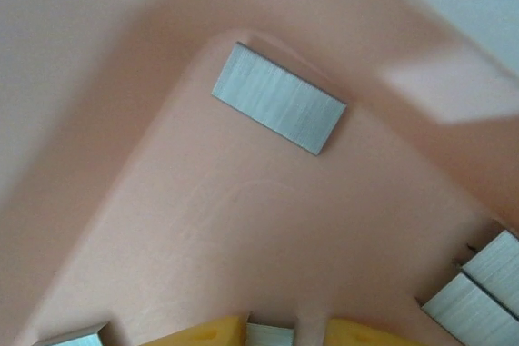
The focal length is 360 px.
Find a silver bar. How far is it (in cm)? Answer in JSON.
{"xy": [259, 88], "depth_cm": 7.5}
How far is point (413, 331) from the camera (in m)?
0.087
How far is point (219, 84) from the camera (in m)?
0.076
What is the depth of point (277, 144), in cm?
8.2
